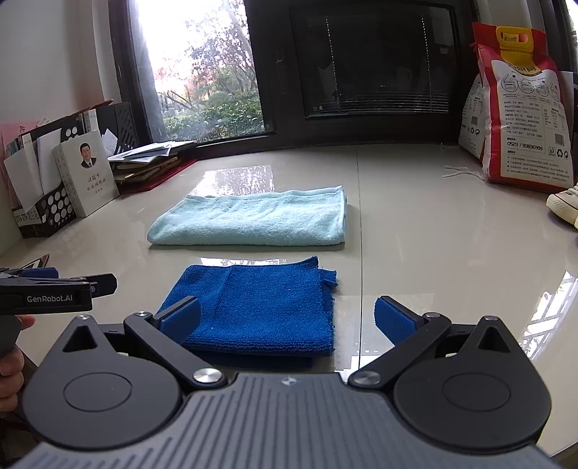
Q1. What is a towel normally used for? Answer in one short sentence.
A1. It is used for drying or wiping things.

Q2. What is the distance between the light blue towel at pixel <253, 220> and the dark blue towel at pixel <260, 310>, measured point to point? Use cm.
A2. 16.6

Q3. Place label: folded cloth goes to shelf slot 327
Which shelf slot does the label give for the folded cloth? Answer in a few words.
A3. Shelf slot 327

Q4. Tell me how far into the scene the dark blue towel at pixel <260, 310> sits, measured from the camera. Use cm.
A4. 23.8

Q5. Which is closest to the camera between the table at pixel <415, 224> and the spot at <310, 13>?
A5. table at pixel <415, 224>

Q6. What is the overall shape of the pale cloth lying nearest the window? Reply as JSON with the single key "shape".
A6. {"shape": "rectangle"}

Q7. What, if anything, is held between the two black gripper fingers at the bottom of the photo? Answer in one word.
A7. Nothing

